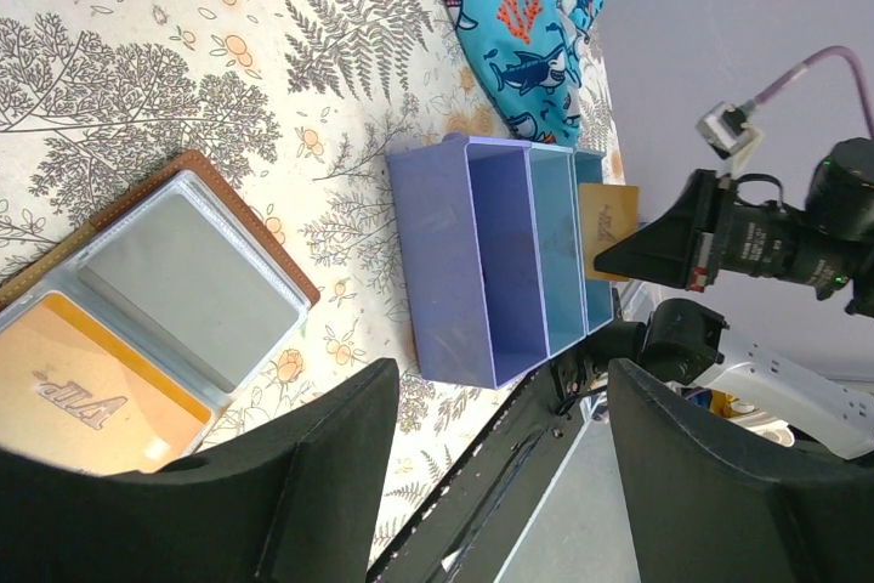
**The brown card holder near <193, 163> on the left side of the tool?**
yes

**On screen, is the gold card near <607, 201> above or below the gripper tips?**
In the photo, the gold card near <607, 201> is above the gripper tips.

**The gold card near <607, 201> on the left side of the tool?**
no

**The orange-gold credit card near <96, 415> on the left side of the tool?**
yes

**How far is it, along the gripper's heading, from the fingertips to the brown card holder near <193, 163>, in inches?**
It's 5.0 in.

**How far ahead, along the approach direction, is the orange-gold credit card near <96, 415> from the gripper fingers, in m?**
Something like 0.017 m.

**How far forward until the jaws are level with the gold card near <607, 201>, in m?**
0.281 m forward.

